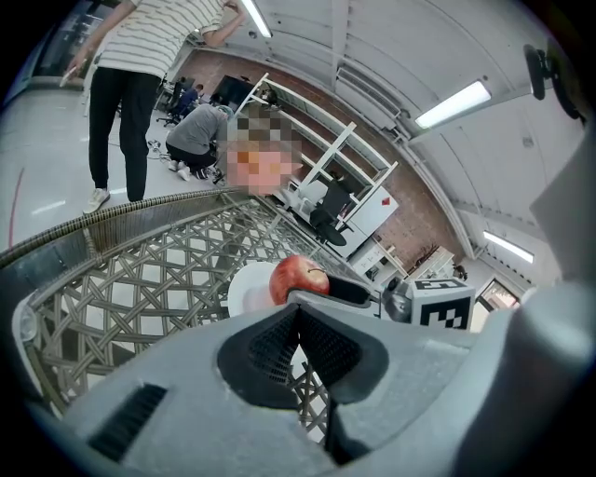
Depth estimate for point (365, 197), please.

around 228 cm

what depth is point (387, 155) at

around 251 cm

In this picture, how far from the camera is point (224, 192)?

around 34 cm

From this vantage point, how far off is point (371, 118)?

around 220 cm

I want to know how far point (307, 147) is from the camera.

around 272 cm

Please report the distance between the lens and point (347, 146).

around 260 cm

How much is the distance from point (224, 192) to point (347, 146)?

around 312 cm

